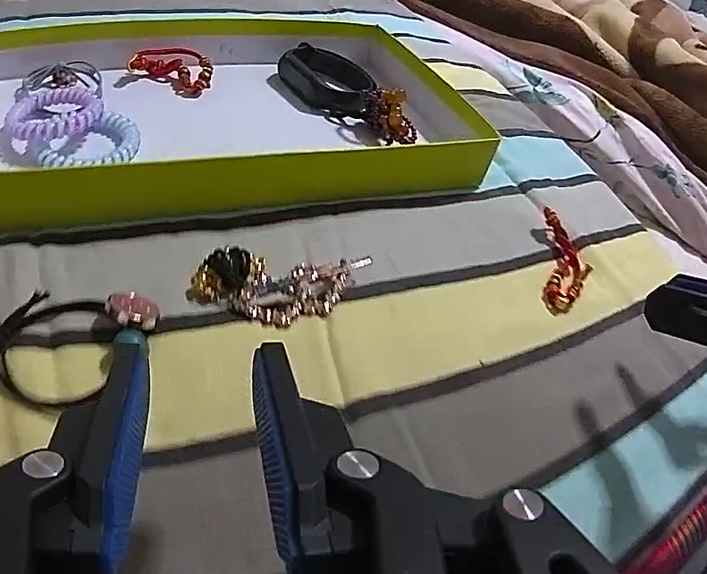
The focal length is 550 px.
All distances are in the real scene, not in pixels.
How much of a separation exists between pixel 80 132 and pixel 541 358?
0.253m

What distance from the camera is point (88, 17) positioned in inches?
13.94

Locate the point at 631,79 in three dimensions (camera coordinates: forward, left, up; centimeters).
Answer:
(75.9, -46.7, 30.2)

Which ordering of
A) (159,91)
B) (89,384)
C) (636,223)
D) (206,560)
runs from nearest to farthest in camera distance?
(206,560) → (89,384) → (159,91) → (636,223)

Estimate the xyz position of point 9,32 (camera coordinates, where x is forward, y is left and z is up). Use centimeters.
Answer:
(25.4, 20.0, 15.1)

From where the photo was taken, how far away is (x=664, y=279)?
0.313 m

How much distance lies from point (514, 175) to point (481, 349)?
15.0cm

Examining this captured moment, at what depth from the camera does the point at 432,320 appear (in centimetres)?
23.8

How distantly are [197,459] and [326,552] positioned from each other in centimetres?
10.4

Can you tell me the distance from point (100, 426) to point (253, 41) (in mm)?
321

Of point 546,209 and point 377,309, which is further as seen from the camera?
point 546,209

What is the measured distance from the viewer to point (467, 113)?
0.321 meters

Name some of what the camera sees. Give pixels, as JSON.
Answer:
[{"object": "black hair tie", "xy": [70, 334]}]

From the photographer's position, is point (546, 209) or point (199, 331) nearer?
point (199, 331)

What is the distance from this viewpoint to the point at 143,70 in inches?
11.81

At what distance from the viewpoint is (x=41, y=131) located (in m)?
0.225

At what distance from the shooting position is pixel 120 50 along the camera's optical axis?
11.77 inches

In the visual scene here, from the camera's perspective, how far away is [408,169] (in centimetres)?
27.9
